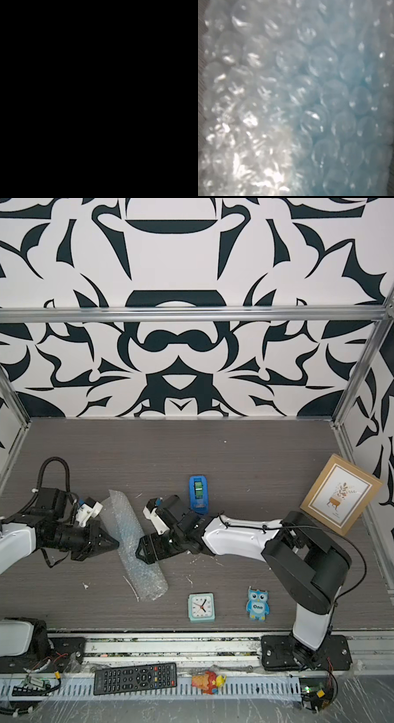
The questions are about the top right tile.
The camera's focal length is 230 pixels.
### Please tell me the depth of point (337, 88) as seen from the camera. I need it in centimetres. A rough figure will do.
Roughly 8 centimetres from the viewpoint.

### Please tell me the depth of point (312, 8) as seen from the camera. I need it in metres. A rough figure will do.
Roughly 0.08 metres.

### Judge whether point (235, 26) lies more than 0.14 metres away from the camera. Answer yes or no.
no

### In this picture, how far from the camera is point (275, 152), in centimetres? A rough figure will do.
8 centimetres from the camera.

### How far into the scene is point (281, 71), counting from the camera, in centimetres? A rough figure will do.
8 centimetres, roughly.

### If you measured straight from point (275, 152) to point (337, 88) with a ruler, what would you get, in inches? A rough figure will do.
Approximately 1 inch.

